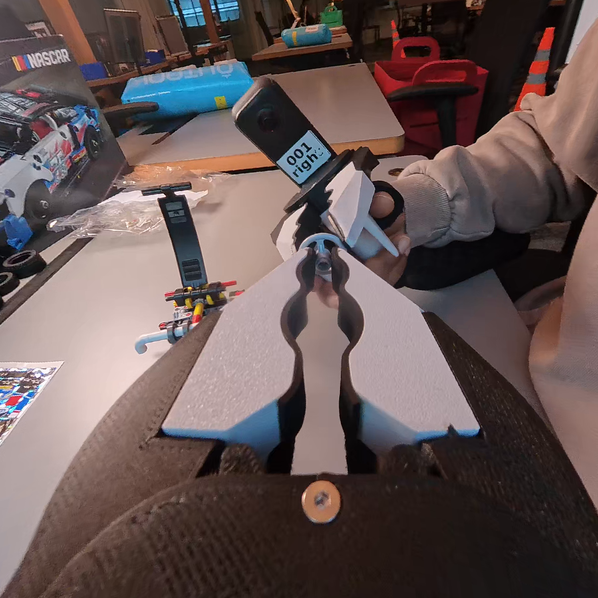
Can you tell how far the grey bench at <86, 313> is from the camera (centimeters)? 40.8 centimeters
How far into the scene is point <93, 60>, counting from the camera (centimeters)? 336.2 centimeters
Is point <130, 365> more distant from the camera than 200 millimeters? yes
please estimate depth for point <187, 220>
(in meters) 0.298 meters
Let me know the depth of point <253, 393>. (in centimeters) 7.4 centimeters
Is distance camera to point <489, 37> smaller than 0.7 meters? no
